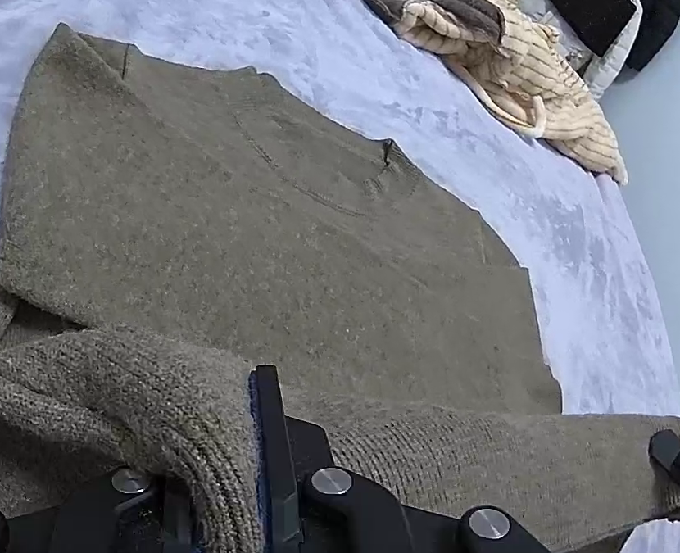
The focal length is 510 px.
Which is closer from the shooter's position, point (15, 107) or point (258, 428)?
point (258, 428)

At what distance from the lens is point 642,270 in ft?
2.613

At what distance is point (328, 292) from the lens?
291 millimetres

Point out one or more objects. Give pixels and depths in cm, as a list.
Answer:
- olive-brown knit sweater (245, 215): 28.2 cm

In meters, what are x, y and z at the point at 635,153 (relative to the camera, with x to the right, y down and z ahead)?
(1.158, -0.438, 1.669)

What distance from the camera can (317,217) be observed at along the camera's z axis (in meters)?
0.319

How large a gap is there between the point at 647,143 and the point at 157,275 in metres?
1.965

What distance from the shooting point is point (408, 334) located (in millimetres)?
323

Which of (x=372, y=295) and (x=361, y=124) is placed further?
(x=361, y=124)

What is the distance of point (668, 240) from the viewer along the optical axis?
58.25 inches

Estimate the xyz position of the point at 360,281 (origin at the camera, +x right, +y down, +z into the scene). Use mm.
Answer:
(13, 3, 314)

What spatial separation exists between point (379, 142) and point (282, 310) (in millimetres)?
221

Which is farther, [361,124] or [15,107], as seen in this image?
[361,124]

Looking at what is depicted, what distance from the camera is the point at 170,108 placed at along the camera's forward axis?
28.7 cm

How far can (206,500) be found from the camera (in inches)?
2.95

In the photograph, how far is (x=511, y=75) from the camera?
67.4 cm

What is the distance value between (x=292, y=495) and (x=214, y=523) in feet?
0.045

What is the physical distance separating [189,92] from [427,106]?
287mm
